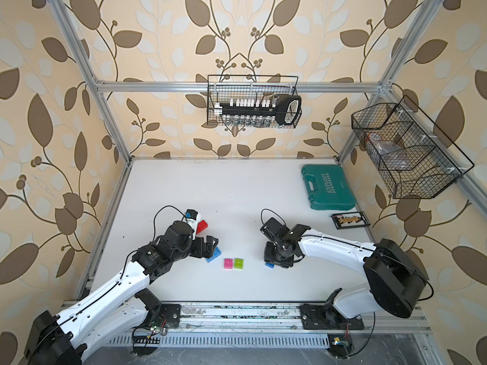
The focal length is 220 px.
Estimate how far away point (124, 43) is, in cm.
82.4
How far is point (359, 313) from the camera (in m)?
0.580
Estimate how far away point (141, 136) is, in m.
1.159
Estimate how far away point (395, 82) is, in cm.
88.7
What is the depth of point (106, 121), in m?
1.049
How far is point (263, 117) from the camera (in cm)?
86.9
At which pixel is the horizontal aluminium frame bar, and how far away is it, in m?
(96, 87), 0.934 m
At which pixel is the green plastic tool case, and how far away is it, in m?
(328, 186), 1.044 m
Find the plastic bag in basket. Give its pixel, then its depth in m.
(393, 156), 0.713 m
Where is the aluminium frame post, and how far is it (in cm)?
(426, 13), 72.3 cm
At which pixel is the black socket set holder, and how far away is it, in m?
(284, 109), 0.848 m
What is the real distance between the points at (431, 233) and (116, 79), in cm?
129.9
